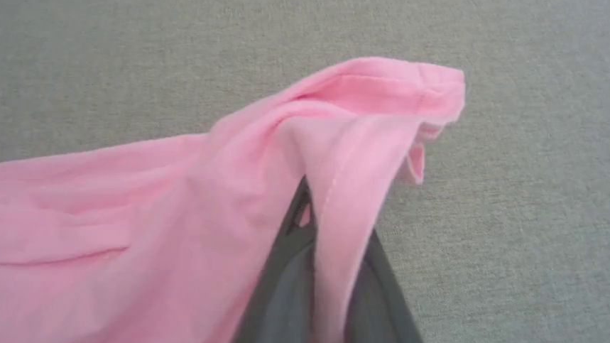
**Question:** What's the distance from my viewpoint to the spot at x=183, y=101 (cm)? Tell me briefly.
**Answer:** Approximately 20.0 centimetres.

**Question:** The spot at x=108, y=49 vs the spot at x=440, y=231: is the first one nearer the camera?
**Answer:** no

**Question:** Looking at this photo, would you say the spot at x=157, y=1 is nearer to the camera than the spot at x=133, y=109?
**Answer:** no

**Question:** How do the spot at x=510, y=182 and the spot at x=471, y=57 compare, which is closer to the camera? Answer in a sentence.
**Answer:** Pretty sure it's the spot at x=510, y=182.

